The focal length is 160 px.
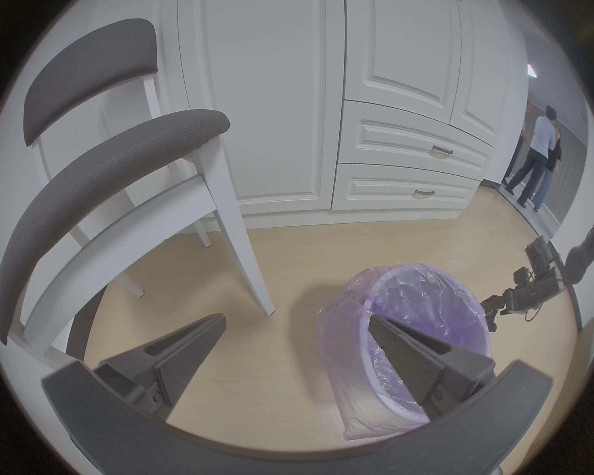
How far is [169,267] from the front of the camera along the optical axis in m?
0.51

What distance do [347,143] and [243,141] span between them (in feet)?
0.97

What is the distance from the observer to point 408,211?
61.7 centimetres

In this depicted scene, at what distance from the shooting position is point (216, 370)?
298mm

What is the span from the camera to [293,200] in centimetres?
54.6

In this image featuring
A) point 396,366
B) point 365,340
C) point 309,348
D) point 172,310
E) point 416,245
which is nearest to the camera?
point 396,366

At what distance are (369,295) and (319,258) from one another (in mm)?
341

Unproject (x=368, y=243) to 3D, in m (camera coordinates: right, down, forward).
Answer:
(0.274, 0.021, 0.577)

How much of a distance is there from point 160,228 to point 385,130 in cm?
55.2

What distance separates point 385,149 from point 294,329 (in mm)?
585

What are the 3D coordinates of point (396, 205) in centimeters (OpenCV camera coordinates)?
(40.7, -13.3, 57.9)

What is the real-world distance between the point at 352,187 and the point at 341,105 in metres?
0.26

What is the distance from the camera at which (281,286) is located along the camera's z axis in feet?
1.54

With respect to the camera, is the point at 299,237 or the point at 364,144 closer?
the point at 364,144

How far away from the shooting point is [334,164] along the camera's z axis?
457 millimetres

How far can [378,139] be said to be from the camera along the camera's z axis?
396 mm

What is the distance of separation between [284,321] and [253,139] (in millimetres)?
499

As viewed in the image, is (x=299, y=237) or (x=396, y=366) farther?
(x=299, y=237)

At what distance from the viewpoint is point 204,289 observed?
45.6 cm

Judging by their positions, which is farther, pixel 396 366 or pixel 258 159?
pixel 258 159

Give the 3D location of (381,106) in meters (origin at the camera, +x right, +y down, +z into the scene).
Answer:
(0.234, -0.358, 0.328)

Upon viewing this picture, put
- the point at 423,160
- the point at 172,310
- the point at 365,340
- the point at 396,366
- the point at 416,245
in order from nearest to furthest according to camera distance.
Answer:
the point at 396,366
the point at 365,340
the point at 172,310
the point at 423,160
the point at 416,245

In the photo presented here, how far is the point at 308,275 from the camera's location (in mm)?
494
